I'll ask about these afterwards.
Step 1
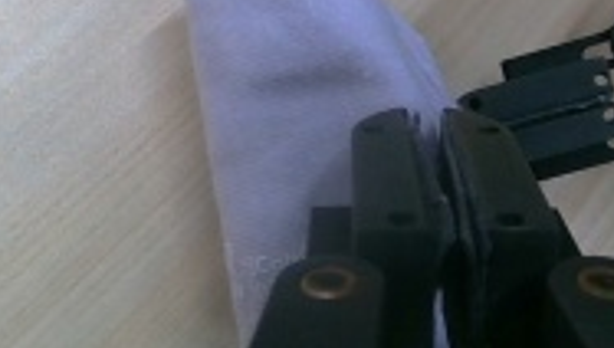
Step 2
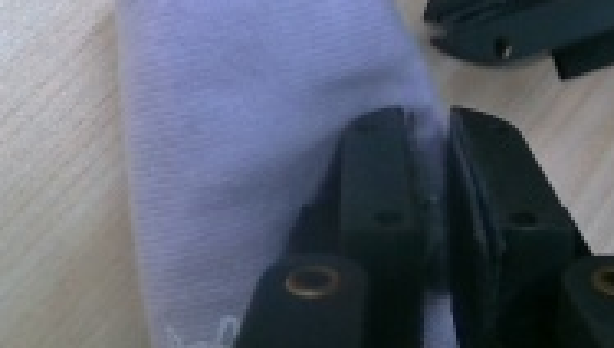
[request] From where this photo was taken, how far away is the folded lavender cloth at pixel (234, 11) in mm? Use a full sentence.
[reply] The camera sees the folded lavender cloth at pixel (234, 11) at a depth of 74 millimeters.
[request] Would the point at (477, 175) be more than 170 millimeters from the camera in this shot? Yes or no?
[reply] no
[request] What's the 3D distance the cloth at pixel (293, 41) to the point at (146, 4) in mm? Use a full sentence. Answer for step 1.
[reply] A string stretched from the cloth at pixel (293, 41) to the point at (146, 4) would measure 57 millimeters.
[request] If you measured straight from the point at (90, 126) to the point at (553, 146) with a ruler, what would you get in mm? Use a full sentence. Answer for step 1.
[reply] Measured in 3D, the distance from the point at (90, 126) to the point at (553, 146) is 96 millimeters.
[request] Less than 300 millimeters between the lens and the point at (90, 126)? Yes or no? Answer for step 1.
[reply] yes
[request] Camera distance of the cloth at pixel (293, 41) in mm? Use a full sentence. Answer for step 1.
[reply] From where the picture was taken, the cloth at pixel (293, 41) is about 107 millimeters away.
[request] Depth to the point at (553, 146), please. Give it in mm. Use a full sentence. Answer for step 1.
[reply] Along the camera's viewing axis, the point at (553, 146) is 149 millimeters out.
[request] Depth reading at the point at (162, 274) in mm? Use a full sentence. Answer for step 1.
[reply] The camera sees the point at (162, 274) at a depth of 149 millimeters.
